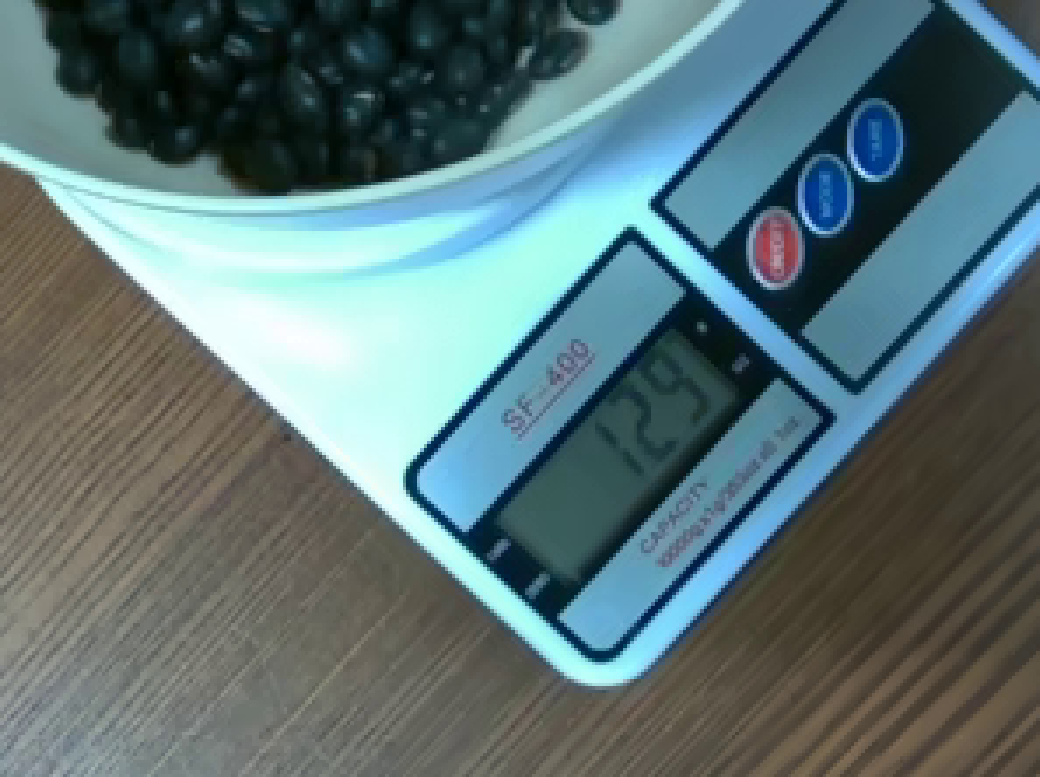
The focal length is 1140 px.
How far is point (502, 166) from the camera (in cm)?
14.6
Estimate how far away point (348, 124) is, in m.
0.20
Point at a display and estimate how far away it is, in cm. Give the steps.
Position in the image: (621, 456)
Opposite edges: (533, 554), (707, 362)
Size in pixels = √((707 − 533)² + (554 − 362)²) = 259 px
True size ≈ 5.1 cm
Distance = focal length × true size ÷ size in pixels = 1140 × 5.1 ÷ 259 = 22.4 cm
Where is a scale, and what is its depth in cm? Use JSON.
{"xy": [590, 393], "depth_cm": 22.3}
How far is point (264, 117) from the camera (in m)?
0.20
